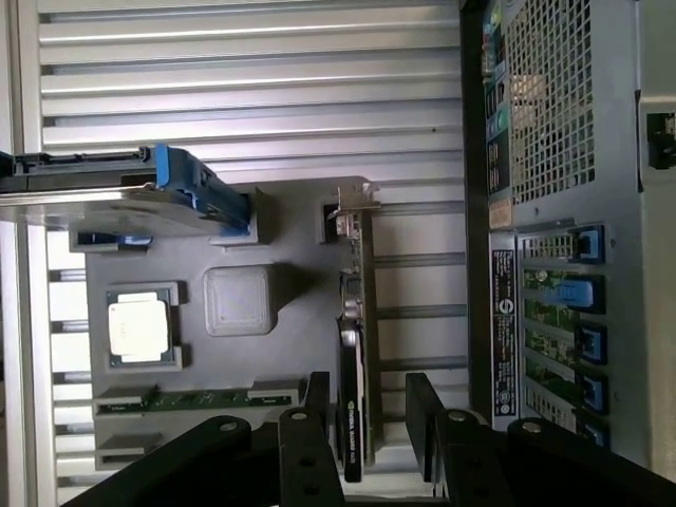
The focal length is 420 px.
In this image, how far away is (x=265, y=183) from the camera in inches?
12.36

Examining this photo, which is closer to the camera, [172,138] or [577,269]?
[577,269]

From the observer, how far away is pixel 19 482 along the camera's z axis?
1.044 ft

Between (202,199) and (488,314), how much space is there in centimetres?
21.2

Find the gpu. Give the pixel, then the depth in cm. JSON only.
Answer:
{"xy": [355, 316], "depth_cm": 24.0}

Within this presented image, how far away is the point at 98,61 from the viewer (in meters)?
0.323

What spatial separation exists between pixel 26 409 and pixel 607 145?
41.6cm

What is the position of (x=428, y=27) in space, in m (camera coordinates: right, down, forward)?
(0.070, -0.176, 0.315)

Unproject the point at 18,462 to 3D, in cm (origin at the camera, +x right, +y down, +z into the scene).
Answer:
(-24.6, 15.8, 31.8)

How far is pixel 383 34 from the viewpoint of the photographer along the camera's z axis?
12.45 inches

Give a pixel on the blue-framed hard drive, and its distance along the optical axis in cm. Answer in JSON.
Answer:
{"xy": [107, 190], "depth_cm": 16.3}

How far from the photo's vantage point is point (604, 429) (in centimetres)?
16.6

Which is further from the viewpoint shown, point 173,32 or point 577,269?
point 173,32

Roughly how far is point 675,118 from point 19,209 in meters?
0.256

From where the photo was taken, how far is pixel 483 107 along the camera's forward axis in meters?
0.297

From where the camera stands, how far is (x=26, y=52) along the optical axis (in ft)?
1.061

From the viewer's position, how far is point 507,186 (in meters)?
0.264

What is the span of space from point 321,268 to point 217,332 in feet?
0.482

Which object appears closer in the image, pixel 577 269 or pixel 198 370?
pixel 577 269
